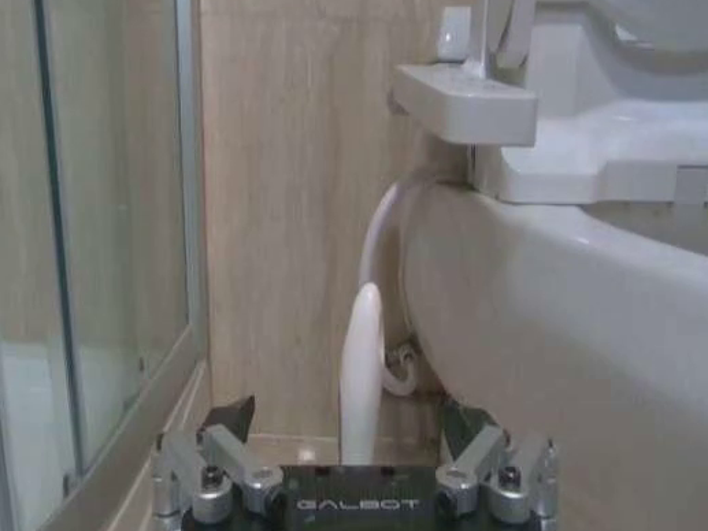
How far is pixel x=147, y=427 from me, looking through this camera in cm? Round it. -> 63
How far into the scene is pixel x=506, y=371, counting from the camera in cm? Round it. -> 42
dist pixel x=656, y=21 to pixel x=102, y=448 in cm? Round it. -> 71
From the camera, how far is pixel x=425, y=186 in cm? Round it. -> 59
What distance separates pixel x=533, y=138 from the camera in cm? Round it. -> 31
